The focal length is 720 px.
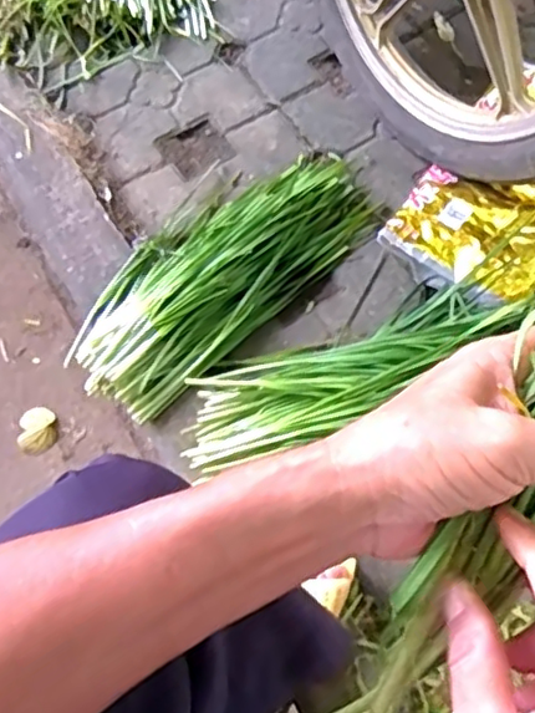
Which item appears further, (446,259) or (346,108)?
(346,108)

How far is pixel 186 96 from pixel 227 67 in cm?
7.5

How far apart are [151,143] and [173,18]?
215mm

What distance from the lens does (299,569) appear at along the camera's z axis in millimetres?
281

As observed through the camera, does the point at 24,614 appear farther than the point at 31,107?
No

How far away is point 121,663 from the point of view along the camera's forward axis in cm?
28.1

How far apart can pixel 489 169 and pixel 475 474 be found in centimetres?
62.5

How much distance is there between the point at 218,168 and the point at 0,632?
0.721 m

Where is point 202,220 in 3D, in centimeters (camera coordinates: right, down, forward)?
(-7.9, -16.7, 86.2)

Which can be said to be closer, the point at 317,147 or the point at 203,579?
the point at 203,579

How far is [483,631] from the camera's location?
26.4 cm

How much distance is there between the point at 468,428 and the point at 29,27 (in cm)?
99.1

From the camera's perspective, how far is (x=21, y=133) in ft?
3.067

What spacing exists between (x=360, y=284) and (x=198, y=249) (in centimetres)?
19.6

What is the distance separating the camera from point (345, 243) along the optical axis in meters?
0.853

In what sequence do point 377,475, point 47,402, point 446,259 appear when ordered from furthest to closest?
1. point 47,402
2. point 446,259
3. point 377,475

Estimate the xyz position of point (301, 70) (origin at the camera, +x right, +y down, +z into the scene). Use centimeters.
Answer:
(4.8, -40.4, 96.4)

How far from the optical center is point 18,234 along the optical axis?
0.979 meters

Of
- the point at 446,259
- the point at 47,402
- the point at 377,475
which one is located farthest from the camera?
the point at 47,402

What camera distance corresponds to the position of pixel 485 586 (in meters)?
0.286

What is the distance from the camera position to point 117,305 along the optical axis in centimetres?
81.6

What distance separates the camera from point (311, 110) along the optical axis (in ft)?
3.079

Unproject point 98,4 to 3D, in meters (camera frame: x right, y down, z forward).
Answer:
(-0.240, -0.502, 0.971)
